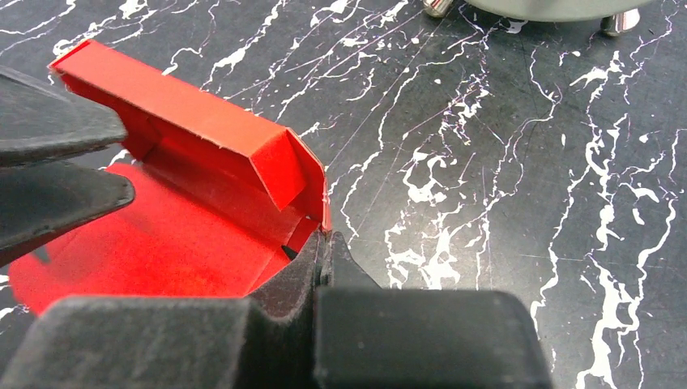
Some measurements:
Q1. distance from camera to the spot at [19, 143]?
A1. 99 millimeters

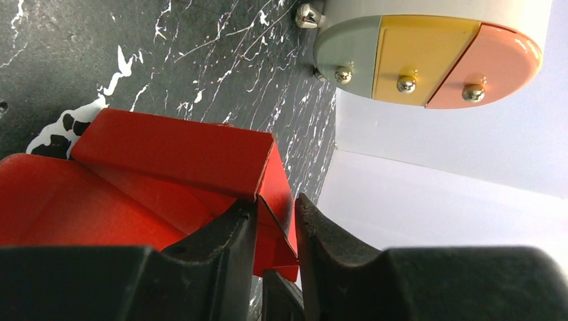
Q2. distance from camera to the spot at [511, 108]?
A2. 599 millimeters

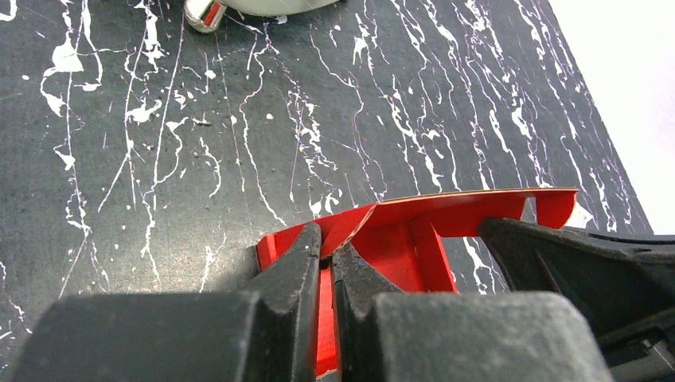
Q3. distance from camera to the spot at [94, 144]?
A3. 188 millimeters

